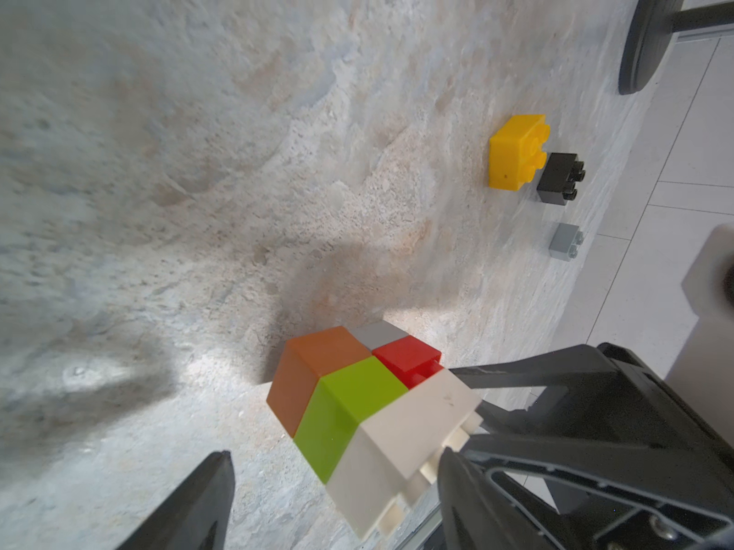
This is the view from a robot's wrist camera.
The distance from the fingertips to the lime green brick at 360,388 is 0.9 inches.
